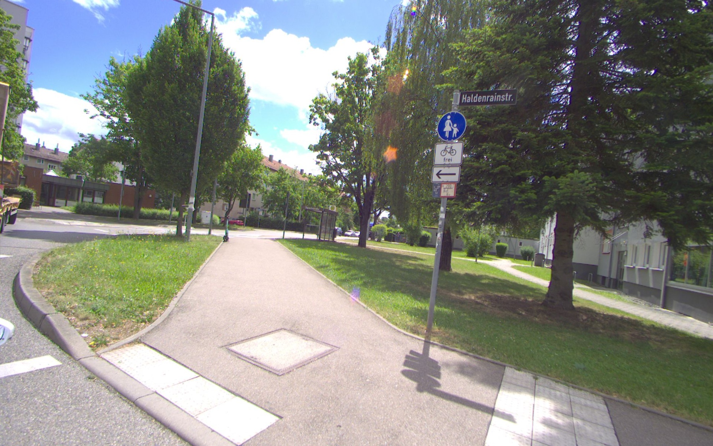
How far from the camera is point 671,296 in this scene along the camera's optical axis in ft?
43.2

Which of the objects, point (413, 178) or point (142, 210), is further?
point (142, 210)

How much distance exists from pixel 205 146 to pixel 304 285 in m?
10.4

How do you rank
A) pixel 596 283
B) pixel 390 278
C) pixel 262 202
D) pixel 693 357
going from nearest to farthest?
1. pixel 693 357
2. pixel 390 278
3. pixel 596 283
4. pixel 262 202

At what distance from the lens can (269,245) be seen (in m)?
17.6

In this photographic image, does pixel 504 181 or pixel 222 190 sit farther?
pixel 222 190

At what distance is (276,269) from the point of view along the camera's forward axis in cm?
968

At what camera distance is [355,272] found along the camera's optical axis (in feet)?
35.7

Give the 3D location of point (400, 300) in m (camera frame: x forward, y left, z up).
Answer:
(7.21, -0.83, -1.27)

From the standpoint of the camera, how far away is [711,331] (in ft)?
29.5

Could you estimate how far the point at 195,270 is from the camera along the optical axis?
7.78 m

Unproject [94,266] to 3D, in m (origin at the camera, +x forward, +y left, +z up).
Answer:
(6.55, 4.71, -0.57)

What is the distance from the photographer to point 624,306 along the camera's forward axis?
40.7 feet

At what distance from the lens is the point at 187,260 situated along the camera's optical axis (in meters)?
8.82

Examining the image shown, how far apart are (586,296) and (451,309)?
10752 millimetres

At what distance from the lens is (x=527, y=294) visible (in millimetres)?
12352

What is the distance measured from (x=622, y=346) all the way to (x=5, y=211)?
1415 cm

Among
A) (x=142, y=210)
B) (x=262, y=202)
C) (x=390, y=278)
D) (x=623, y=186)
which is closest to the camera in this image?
(x=623, y=186)

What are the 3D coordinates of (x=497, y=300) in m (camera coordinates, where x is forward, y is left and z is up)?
(9.70, -3.68, -1.73)

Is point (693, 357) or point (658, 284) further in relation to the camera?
point (658, 284)

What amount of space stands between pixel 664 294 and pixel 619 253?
26.5 ft

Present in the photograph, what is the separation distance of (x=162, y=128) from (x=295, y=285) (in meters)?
10.9

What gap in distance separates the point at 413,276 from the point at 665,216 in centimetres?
775
